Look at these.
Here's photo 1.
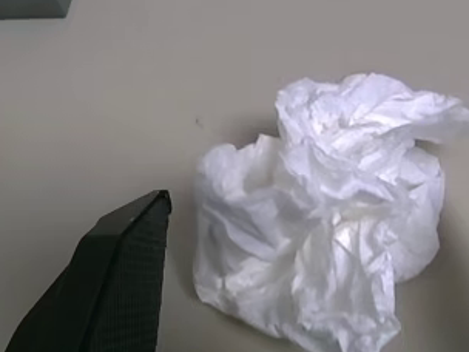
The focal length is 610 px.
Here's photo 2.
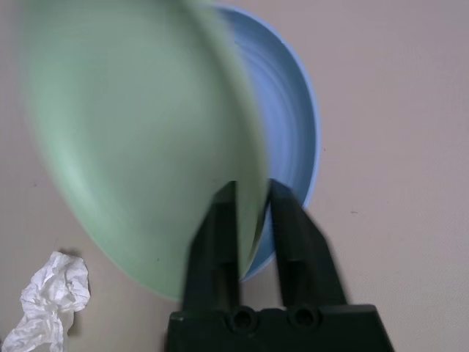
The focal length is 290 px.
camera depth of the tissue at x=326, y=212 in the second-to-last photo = 12.2 cm
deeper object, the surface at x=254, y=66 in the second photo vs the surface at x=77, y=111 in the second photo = The surface at x=254, y=66 in the second photo
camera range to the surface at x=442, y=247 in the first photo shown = 13.7 cm
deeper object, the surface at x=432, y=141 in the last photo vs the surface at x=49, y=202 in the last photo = The surface at x=49, y=202 in the last photo
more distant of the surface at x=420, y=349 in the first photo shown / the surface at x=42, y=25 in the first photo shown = The surface at x=42, y=25 in the first photo shown
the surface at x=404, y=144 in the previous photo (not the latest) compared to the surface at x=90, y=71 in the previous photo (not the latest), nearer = The surface at x=404, y=144 in the previous photo (not the latest)
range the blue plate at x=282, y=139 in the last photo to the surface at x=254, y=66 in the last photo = 5.9 cm
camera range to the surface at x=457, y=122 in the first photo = 13.6 cm
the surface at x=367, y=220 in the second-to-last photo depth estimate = 12.4 cm
